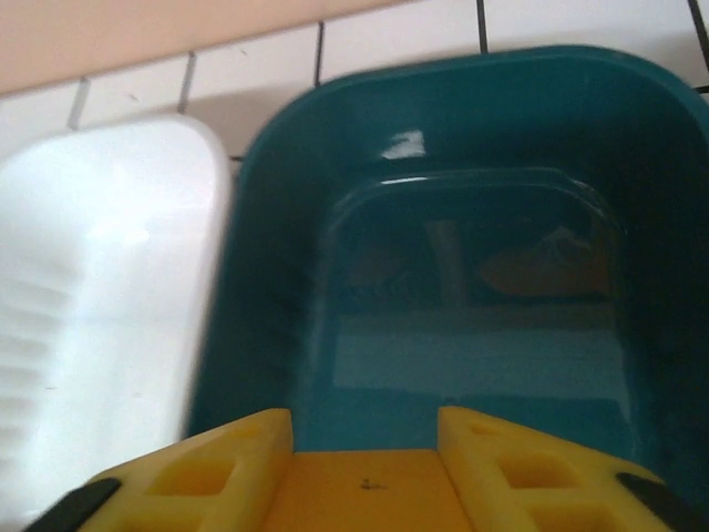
<question>How much left-right adjustment before the fingers are lined up with the yellow-orange brick at pixel (355,489)?</question>
<answer>left by 2 mm</answer>
<question>For this image, determine the depth of the yellow-orange brick at pixel (355,489).
(A) 69 mm
(B) 148 mm</question>
<answer>A</answer>
